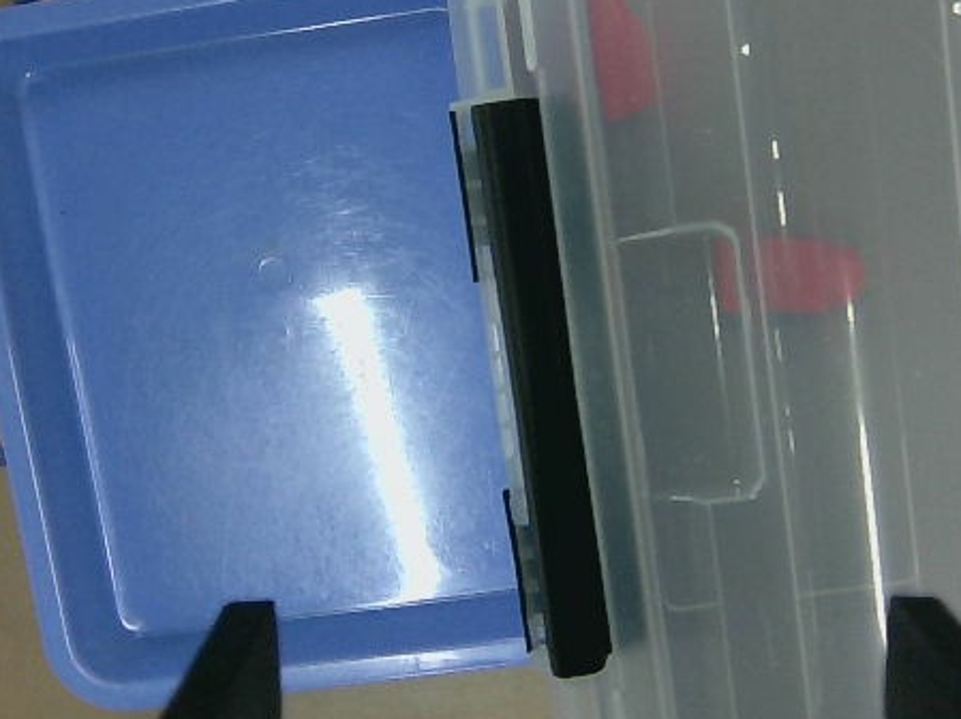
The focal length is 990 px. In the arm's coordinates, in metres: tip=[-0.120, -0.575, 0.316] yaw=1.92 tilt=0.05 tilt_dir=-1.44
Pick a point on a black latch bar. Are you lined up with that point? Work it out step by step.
Black latch bar: pixel (538, 399)
Going straight down, the gripper lands at: (573, 396)
Gap right in the picture ~ -0.011 m
Gap up in the picture ~ 0.000 m
Picture right, in the arm's axes = (cos(yaw), sin(yaw)) = (cos(1.92), sin(1.92)) = (-0.342, 0.940)
Picture up, in the arm's axes = (-sin(yaw), cos(yaw)) = (-0.940, -0.342)
Move = gap right * picture right + gap up * picture up = -0.011 * (-0.342, 0.940) + 0.000 * (-0.940, -0.342) = (0.004, -0.010) m
New position = tip + move = (-0.120, -0.575) + (0.004, -0.010) = (-0.116, -0.585) m
Distance to move = sqrt(0.004**2 + (-0.010)**2) = 0.011 m
Lined up (within 0.02 m)? 0.011 < 0.02, so yes
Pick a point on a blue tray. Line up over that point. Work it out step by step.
Blue tray: pixel (227, 377)
Going straight down, the gripper lands at: (573, 396)
Gap right in the picture ~ -0.165 m
Gap up in the picture ~ -0.033 m
Picture right, in the arm's axes = (cos(yaw), sin(yaw)) = (cos(1.92), sin(1.92)) = (-0.342, 0.940)
Picture up, in the arm's axes = (-sin(yaw), cos(yaw)) = (-0.940, -0.342)
Move = gap right * picture right + gap up * picture up = -0.165 * (-0.342, 0.940) + (-0.033) * (-0.940, -0.342) = (0.087, -0.144) m
New position = tip + move = (-0.120, -0.575) + (0.087, -0.144) = (-0.033, -0.719) m
Distance to move = sqrt(0.087**2 + (-0.144)**2) = 0.168 m
Lined up to begin with (within 0.02 m)? 0.168 >= 0.02, so no
